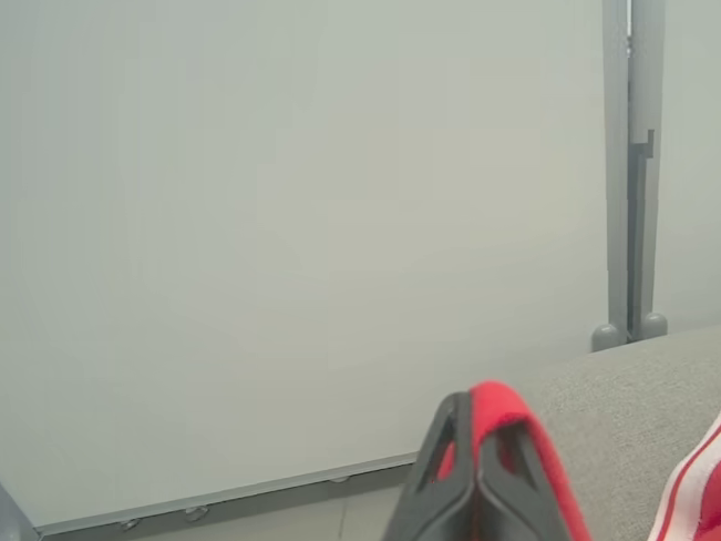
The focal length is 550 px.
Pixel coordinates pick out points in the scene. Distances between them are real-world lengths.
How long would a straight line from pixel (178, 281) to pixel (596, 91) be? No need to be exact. 57 cm.
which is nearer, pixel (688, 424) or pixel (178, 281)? Pixel (688, 424).
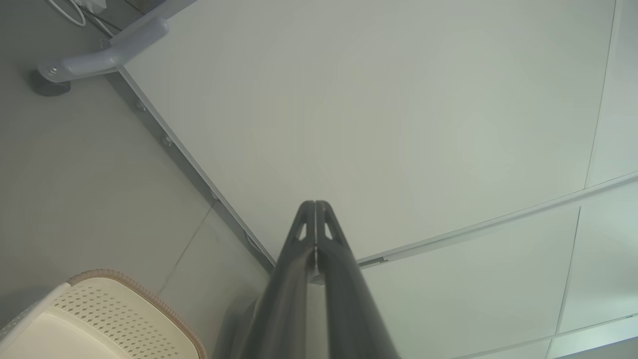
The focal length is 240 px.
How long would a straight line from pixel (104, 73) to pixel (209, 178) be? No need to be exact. 36 cm.
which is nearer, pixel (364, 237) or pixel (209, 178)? Pixel (209, 178).
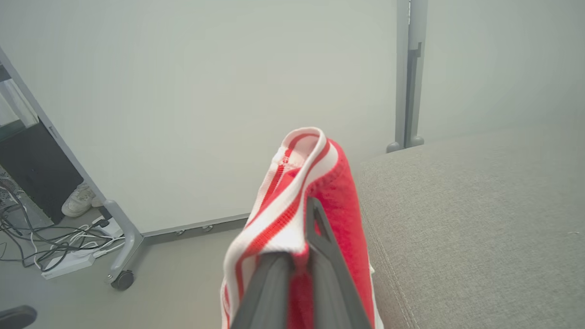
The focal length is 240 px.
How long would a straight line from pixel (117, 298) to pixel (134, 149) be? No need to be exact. 48 cm.
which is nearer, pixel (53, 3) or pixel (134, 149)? Pixel (53, 3).
